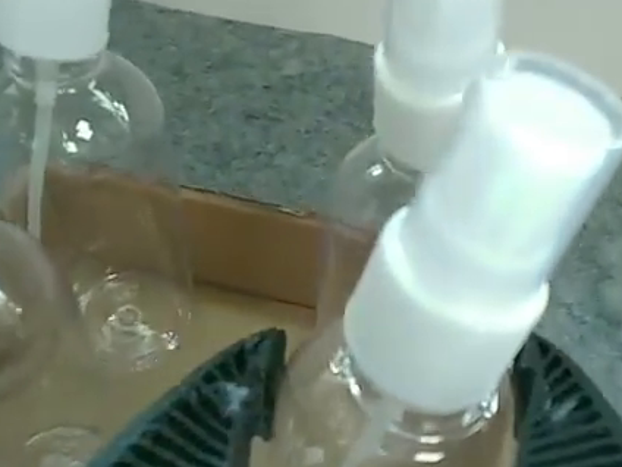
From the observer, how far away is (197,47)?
31.8cm

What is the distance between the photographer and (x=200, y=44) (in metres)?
0.319

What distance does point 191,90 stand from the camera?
297 mm

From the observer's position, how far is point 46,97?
141 mm

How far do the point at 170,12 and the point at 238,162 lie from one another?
0.112 meters

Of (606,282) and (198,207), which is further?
(606,282)

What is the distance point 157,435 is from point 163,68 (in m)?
0.239

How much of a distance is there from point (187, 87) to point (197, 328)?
126mm

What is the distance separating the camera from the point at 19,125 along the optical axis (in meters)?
0.150

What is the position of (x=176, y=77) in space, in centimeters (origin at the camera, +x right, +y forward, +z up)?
(-6.0, 30.2, 7.0)

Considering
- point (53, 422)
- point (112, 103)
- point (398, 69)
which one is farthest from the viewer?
point (53, 422)

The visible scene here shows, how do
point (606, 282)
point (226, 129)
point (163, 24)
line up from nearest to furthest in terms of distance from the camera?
point (606, 282) < point (226, 129) < point (163, 24)

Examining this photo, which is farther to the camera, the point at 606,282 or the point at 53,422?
the point at 606,282

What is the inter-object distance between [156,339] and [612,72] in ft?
0.792

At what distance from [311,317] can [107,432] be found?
70mm

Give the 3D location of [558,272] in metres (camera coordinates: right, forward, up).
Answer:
(0.091, 0.238, -0.014)

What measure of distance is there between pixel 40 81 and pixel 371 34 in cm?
21.7

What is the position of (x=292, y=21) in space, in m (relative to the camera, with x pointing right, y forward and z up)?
(-0.009, 0.334, 0.107)

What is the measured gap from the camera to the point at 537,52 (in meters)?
0.310

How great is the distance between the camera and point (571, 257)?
0.242 metres

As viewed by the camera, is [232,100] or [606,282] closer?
[606,282]

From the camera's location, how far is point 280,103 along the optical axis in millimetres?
294

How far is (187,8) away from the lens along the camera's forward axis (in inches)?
13.48
